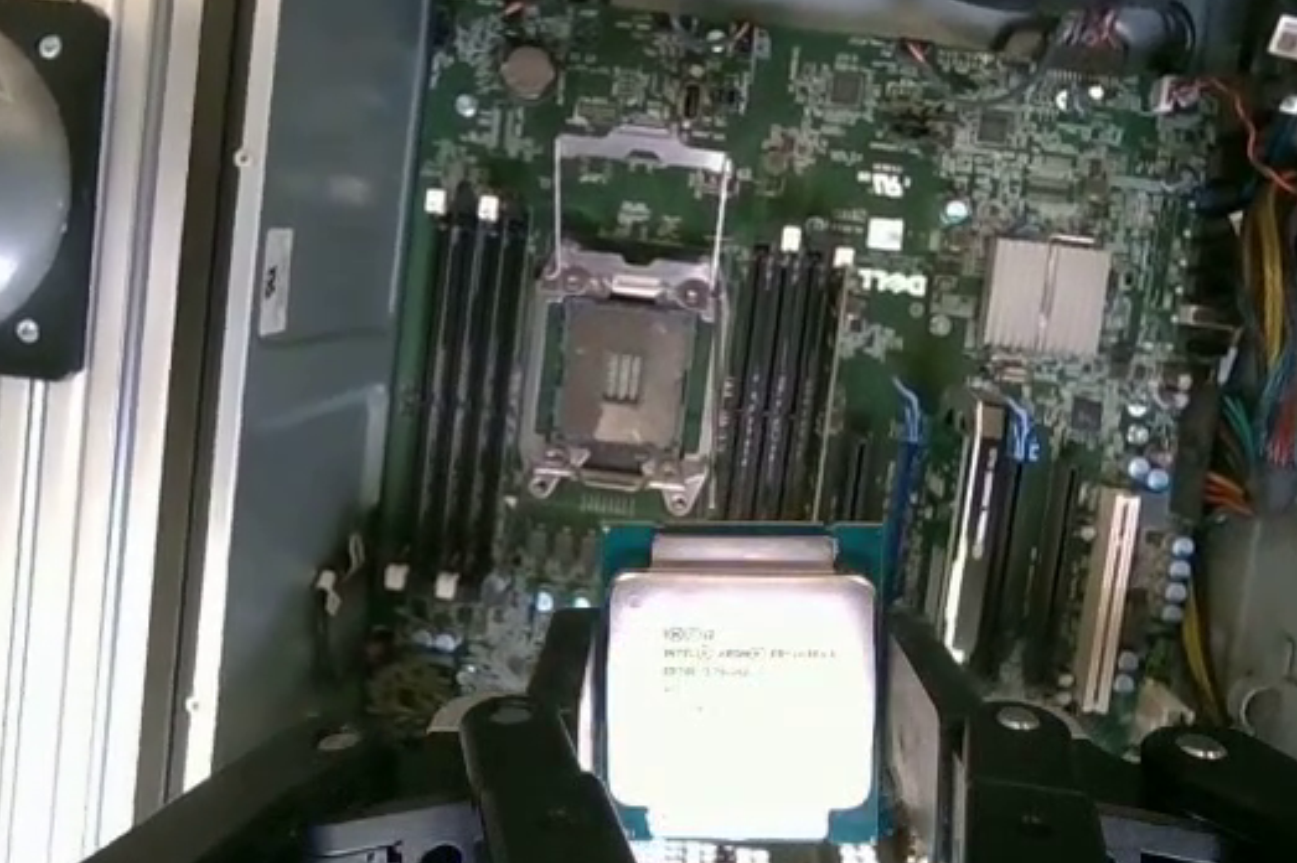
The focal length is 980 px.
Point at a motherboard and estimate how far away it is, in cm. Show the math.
Location: (740, 274)
Edges: (400, 351), (1182, 412)
Size in pixels = √((1182 − 400)² + (412 − 351)²) = 784 px
Real size ≈ 31.0 cm
Distance from the camera = focal length × real size ÷ size in pixels = 980 × 31.0 ÷ 784 = 38.8 cm
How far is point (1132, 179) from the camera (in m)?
0.378
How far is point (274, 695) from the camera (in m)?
0.311
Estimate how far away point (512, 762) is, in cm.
9.7
